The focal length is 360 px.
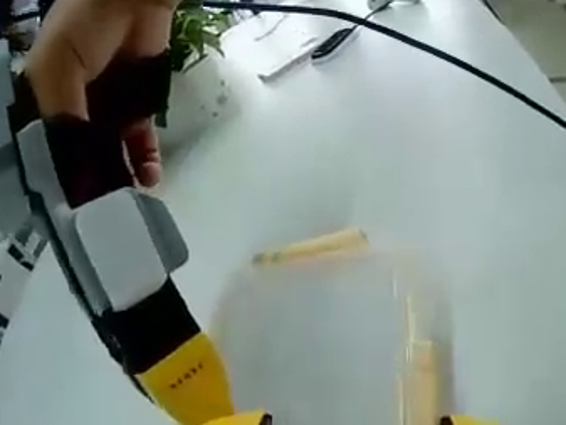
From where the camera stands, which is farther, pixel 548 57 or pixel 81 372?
pixel 548 57

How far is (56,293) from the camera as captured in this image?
582mm

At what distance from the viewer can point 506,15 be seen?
208.0 cm

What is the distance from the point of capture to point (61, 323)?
48.0 centimetres

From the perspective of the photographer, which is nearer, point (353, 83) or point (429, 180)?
point (429, 180)

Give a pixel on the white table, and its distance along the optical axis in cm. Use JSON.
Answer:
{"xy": [533, 207], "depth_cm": 19.3}

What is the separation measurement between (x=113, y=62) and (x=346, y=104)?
1.061 ft

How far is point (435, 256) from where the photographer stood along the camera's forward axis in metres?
0.212

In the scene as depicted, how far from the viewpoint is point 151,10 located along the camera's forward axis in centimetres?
12.7

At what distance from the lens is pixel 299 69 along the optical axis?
0.603 meters

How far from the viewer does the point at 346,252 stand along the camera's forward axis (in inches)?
10.08

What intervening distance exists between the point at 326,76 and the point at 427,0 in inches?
13.35

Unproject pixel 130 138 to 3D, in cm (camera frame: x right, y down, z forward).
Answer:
(-8.1, -3.9, 17.1)

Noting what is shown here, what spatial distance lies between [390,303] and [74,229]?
18.0cm

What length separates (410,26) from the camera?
528mm

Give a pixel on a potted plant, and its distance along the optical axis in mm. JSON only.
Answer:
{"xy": [205, 22], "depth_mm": 595}

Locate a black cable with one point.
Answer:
(469,69)

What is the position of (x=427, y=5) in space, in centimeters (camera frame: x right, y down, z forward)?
(25.8, -42.2, 57.8)

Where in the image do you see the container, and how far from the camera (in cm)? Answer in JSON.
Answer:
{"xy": [331, 409], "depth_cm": 18.0}

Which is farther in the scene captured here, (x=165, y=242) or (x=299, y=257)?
(x=299, y=257)

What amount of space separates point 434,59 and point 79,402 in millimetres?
601

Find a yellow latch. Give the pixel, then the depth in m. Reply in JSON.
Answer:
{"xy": [311, 244], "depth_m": 0.280}
